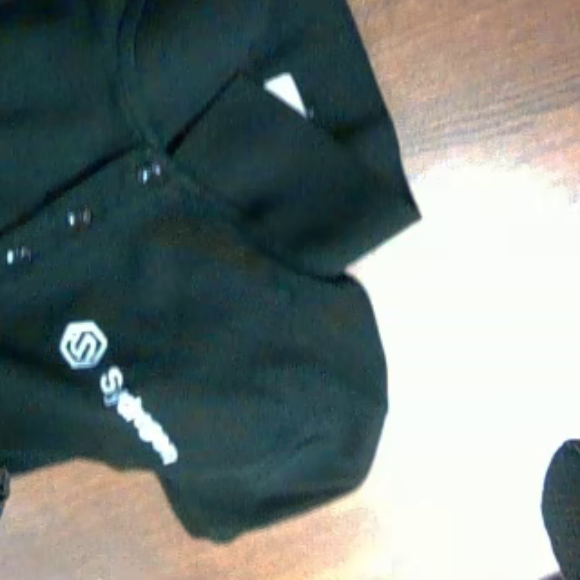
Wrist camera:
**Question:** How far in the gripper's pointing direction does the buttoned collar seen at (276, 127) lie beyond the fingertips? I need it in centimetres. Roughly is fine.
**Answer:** 23 centimetres in the pointing direction.

